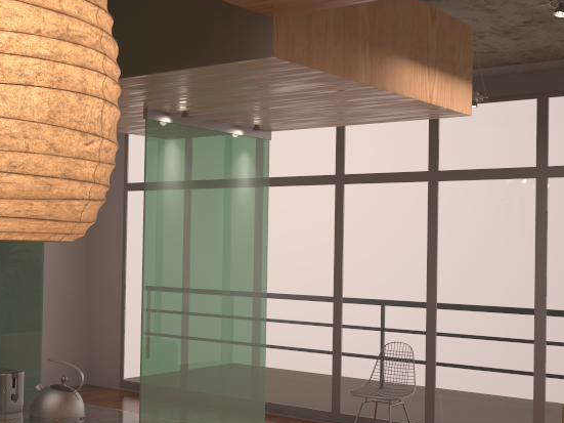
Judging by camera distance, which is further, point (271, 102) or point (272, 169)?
point (272, 169)

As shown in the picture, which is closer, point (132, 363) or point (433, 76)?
point (433, 76)

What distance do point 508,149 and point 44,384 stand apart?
603cm

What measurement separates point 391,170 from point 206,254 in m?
3.09

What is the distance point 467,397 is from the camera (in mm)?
8189

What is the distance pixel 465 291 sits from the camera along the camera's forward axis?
8.25 m

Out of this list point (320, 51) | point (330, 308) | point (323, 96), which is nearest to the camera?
point (320, 51)

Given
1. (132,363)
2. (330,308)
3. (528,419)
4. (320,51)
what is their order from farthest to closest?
(132,363)
(330,308)
(528,419)
(320,51)

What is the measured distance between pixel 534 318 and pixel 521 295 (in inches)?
8.8

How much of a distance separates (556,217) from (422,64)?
307 cm

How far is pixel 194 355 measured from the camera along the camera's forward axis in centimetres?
606

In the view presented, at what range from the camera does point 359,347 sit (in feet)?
29.1

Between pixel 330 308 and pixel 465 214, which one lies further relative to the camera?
pixel 330 308

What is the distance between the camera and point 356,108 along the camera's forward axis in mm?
5583

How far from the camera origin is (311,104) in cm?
548

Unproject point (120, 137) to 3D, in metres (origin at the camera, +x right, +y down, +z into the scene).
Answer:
(-1.97, -0.90, 10.95)

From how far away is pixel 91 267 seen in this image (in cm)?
1116

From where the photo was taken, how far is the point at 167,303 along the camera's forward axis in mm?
5844

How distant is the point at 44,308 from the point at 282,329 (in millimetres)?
3066

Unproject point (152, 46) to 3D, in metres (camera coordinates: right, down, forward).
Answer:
(-0.66, -0.83, 4.55)

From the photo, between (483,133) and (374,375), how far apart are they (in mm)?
2420

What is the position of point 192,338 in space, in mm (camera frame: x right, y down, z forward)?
(-600, 854, 6043)

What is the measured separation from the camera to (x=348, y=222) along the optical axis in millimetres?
8998
